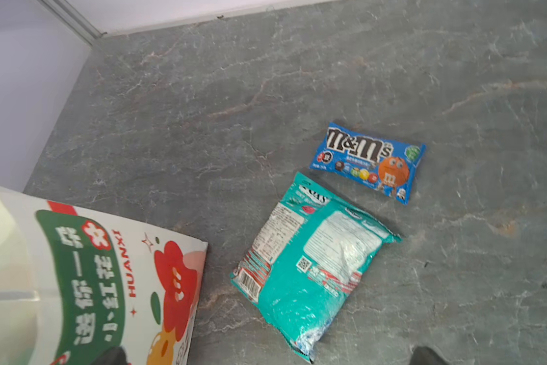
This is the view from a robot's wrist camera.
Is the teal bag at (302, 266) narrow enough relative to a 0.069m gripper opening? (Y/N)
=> N.
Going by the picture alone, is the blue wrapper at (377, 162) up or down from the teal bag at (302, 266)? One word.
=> up
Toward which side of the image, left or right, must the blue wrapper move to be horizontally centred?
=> left
